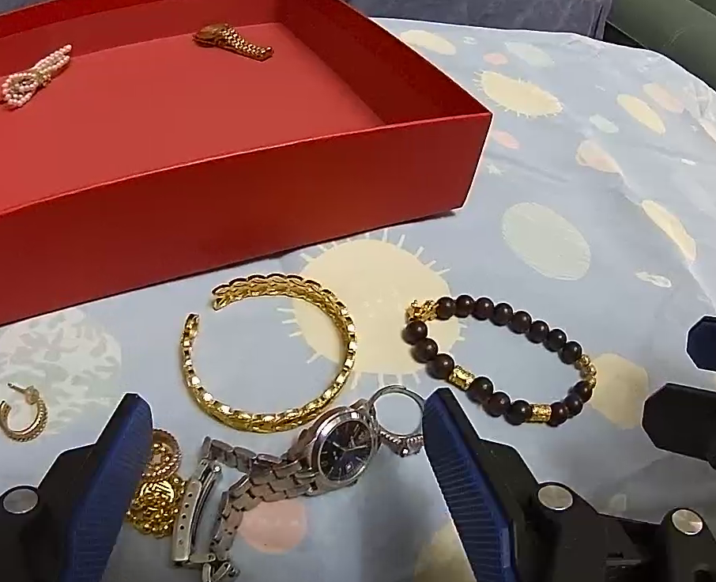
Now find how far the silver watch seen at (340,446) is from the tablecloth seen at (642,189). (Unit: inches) About 10.1 in.
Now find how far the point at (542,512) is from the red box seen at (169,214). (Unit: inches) About 5.2 in.
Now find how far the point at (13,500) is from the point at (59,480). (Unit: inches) About 0.4 in.
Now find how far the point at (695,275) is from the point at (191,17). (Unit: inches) About 14.4 in.
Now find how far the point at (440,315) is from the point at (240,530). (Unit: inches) About 4.1 in.
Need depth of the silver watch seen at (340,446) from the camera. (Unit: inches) Roughly 5.1 in.
